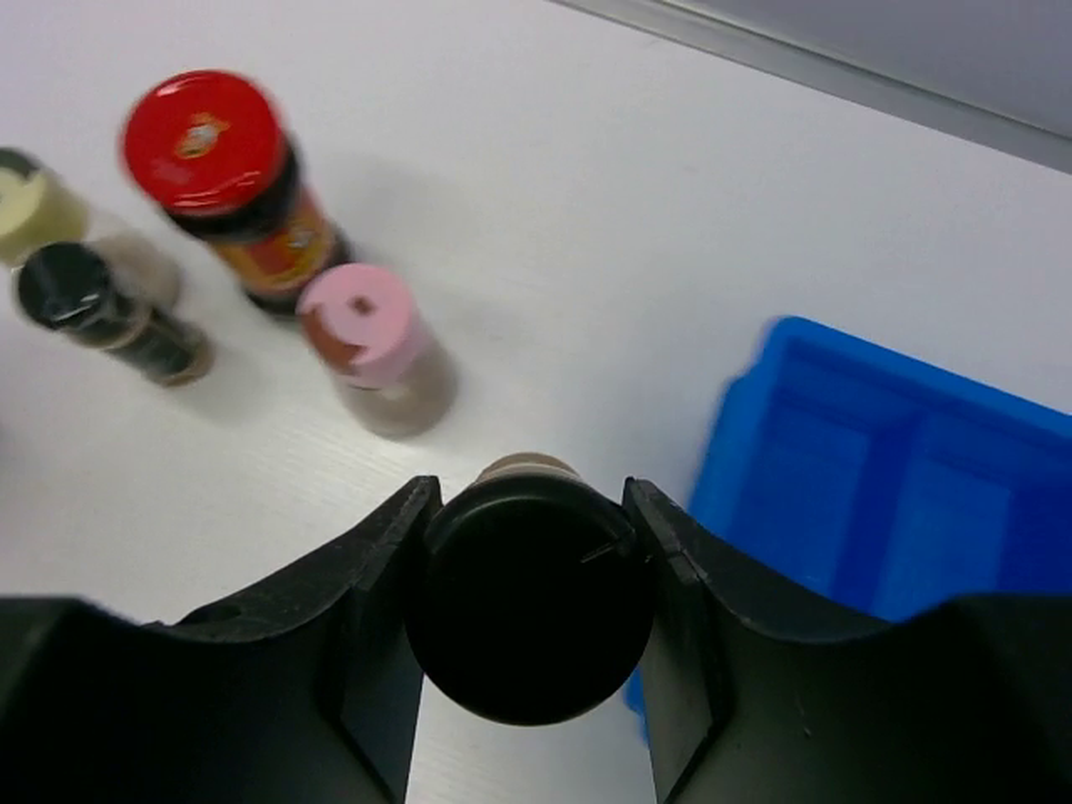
Would you mind estimating how wide the small black-capped jar seen at (528, 613) is? Tell me briefly.
Maybe 1.5 inches.

Is the red-lidded dark jar seen at (226, 168) or the small black-capped jar seen at (528, 613) the nearer one? Tell me briefly.
That would be the small black-capped jar.

The pink-capped jar seen at (372, 335) — how wide is it in reality? Tell me briefly.
I'd say 1.7 inches.

Which one is farther, camera-wise: the tiny black-capped jar seen at (99, 310) or the blue tray seen at (905, 486)? Tell me briefly.
That's the blue tray.

